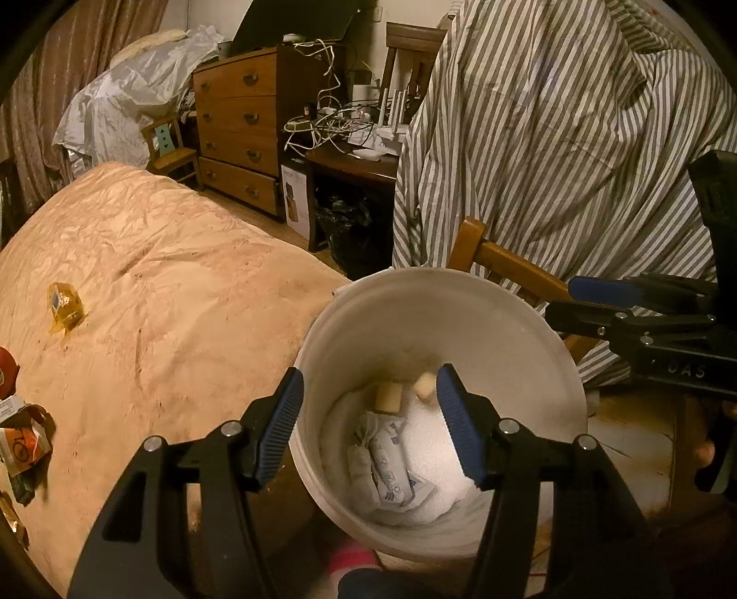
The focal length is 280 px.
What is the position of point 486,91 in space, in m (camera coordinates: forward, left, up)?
(0.462, -0.259, 0.479)

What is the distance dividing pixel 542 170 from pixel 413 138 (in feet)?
1.116

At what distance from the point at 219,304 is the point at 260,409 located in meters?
0.207

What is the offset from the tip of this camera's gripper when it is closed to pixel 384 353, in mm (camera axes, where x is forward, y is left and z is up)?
(211, -16, -25)

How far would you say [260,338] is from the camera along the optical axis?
243 mm

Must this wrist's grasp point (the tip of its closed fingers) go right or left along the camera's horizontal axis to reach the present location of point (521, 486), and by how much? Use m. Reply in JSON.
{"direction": "right", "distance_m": 0.038}

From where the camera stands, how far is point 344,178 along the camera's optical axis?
83.7cm

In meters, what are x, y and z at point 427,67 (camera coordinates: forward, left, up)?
(0.779, -0.216, 0.906)

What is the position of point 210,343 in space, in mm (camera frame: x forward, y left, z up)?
(230, 149, -36)

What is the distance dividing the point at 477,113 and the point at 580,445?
67.4cm

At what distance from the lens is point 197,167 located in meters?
1.412

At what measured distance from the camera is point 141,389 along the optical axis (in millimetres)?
189

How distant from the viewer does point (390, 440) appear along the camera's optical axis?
12.77 inches

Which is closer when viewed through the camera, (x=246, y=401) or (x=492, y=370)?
(x=246, y=401)

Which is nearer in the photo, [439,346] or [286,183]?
[439,346]

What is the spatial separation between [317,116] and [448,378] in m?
1.138

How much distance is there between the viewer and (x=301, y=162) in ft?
3.141

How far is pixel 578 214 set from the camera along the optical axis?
1.644 feet

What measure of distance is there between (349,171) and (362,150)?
0.125 m

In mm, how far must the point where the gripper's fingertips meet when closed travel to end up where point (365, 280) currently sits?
136

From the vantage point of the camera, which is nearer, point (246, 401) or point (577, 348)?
point (246, 401)

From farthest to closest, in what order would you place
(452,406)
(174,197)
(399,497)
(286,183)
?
(286,183)
(174,197)
(399,497)
(452,406)

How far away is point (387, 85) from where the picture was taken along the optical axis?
921mm

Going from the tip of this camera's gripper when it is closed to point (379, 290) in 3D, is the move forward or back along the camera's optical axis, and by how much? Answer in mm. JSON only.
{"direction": "forward", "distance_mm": 135}

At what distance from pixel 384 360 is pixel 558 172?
1.854 feet

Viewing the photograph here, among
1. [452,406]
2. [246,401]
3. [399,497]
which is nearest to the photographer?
[452,406]

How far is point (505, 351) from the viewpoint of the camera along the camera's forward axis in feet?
0.958
